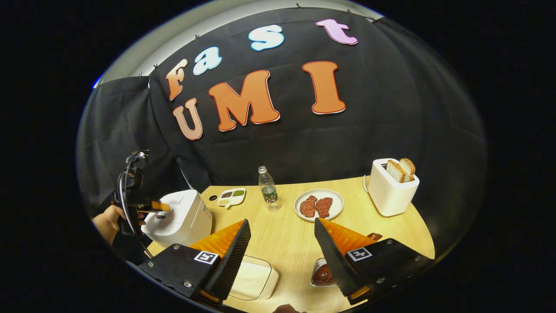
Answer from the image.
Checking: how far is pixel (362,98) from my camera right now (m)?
approximately 0.499 m
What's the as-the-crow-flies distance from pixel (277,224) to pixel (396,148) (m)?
approximately 0.727 m
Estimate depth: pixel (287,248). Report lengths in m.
approximately 0.348 m
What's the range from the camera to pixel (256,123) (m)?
approximately 0.658 m
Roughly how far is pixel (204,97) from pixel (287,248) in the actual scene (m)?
approximately 0.886 m
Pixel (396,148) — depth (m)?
approximately 0.551 m
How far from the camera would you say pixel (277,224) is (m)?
approximately 0.469 m
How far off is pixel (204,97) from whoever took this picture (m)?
approximately 0.629 m
